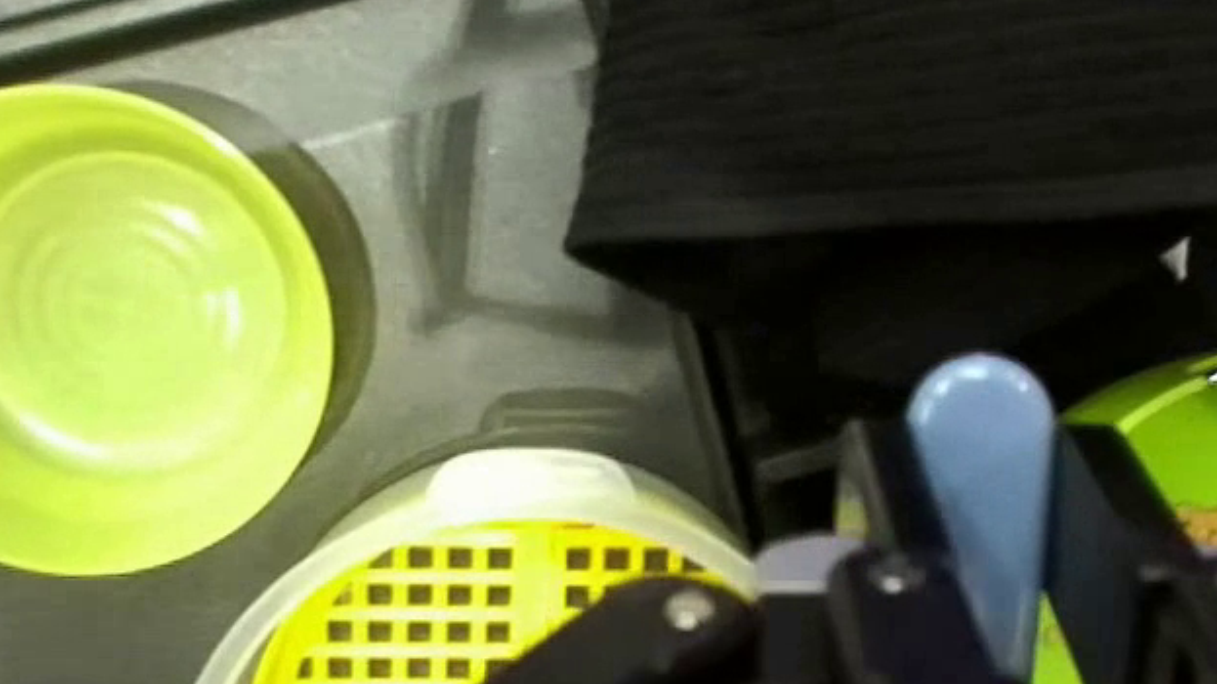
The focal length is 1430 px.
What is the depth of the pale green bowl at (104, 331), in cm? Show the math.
Physical size: about 12.2 cm
Edge pixels: (85, 573), (170, 108)
Size in the image = sqrt((170 - 85)^2 + (573 - 108)^2) = 473 px
Distance = focal length * physical size / size in the image = 1430 * 12.2 / 473 = 36.9 cm
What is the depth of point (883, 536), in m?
0.14
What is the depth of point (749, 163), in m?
0.33
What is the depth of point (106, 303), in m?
0.39
